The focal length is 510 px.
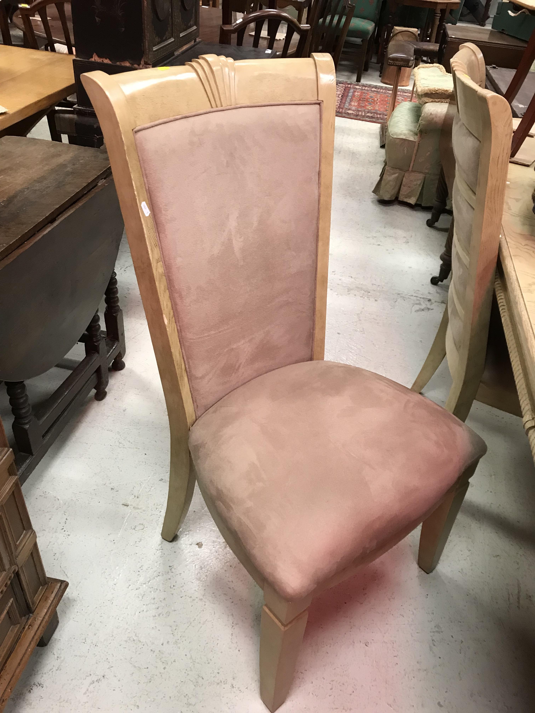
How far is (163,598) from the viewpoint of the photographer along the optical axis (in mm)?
1200

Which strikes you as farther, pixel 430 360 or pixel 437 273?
pixel 437 273

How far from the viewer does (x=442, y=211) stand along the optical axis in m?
2.86

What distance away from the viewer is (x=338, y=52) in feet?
13.8

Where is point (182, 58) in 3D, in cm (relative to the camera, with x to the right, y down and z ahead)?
(-34, -119, 204)

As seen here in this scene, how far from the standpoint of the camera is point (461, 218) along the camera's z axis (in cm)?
118

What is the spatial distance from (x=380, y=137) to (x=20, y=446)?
355 centimetres

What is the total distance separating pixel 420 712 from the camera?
3.46 feet

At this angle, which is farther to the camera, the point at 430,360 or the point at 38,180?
the point at 430,360

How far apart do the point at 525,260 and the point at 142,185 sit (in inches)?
30.4

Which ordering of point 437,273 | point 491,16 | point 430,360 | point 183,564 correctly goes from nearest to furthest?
point 183,564
point 430,360
point 437,273
point 491,16

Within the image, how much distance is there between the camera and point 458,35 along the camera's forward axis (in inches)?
143

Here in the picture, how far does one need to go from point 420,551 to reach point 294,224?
857mm

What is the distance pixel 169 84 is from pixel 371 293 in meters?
1.67

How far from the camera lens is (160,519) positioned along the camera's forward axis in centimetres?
136

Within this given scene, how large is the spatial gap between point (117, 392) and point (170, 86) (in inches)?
44.8

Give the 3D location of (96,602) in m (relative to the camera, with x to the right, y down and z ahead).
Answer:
(-0.40, 0.57, 1.18)

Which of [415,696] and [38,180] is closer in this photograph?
[415,696]

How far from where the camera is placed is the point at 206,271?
36.2 inches

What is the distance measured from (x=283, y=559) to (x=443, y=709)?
1.98 feet

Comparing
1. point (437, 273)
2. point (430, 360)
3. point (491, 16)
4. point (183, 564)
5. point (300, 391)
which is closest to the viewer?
point (300, 391)

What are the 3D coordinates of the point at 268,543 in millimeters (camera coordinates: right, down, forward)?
(2, 298, 813)

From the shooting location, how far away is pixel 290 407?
3.32 feet
